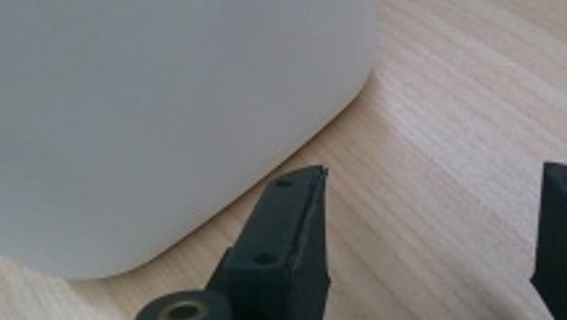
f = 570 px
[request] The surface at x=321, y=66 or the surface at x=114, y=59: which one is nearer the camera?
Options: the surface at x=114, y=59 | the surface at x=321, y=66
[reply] the surface at x=114, y=59
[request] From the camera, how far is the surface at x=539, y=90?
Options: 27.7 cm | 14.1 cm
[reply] 14.1 cm
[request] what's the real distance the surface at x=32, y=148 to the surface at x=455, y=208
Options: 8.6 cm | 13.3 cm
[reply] 8.6 cm
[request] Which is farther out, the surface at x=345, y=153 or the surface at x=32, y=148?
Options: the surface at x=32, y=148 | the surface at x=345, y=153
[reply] the surface at x=345, y=153
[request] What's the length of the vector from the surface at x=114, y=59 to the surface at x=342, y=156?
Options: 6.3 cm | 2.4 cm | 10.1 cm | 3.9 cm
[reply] 6.3 cm
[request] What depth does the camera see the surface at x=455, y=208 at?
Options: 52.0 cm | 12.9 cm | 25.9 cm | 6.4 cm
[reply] 12.9 cm
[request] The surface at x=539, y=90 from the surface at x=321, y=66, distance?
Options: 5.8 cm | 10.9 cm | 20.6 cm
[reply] 5.8 cm
